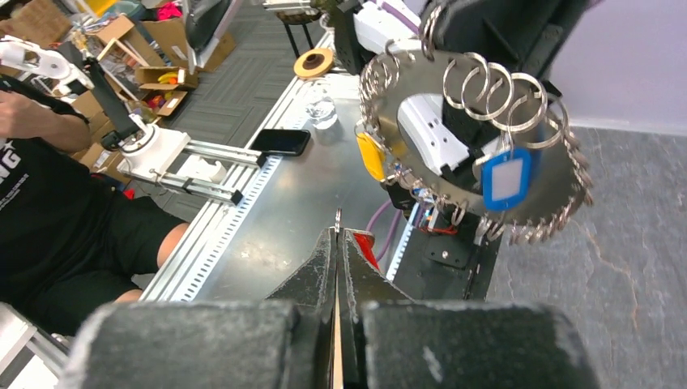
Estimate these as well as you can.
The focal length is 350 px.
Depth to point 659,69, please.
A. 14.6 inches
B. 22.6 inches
B
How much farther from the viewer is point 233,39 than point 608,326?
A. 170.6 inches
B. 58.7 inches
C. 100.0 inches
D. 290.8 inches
C
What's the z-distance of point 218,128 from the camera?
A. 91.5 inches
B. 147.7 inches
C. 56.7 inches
A
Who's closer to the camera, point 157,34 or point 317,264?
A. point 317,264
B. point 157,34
A
